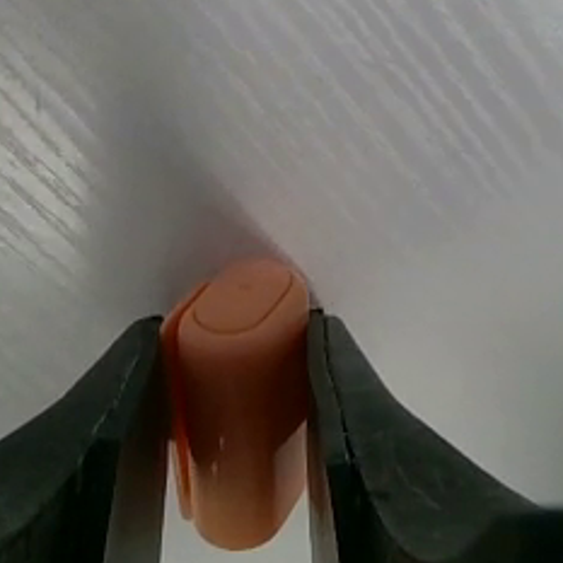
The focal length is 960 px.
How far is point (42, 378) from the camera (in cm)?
16.2
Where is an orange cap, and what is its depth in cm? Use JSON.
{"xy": [233, 344], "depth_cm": 13.3}
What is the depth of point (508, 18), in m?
0.14
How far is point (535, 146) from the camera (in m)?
0.15
